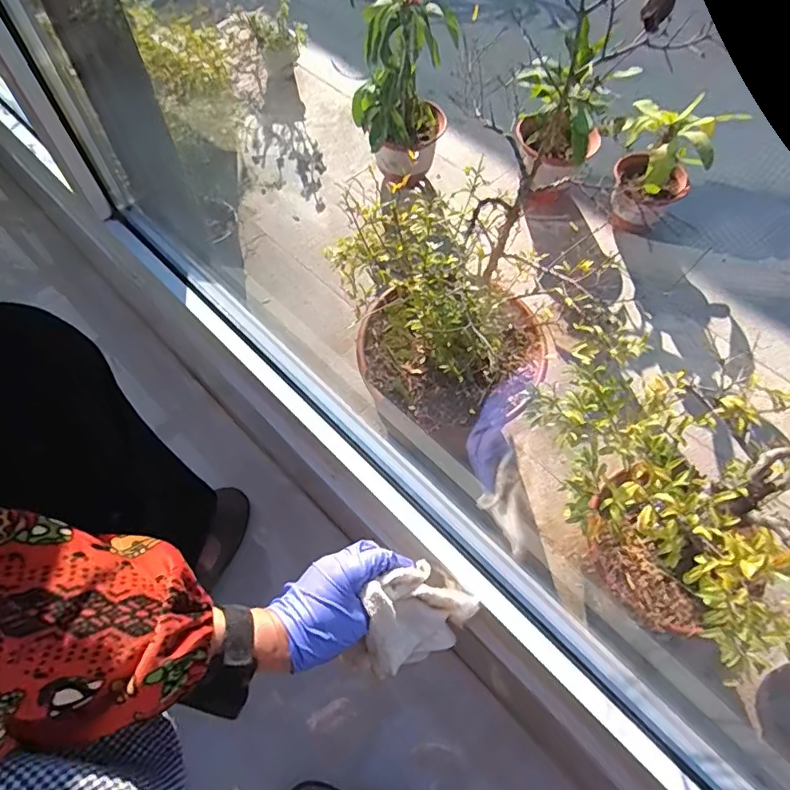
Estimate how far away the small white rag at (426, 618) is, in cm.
47.9
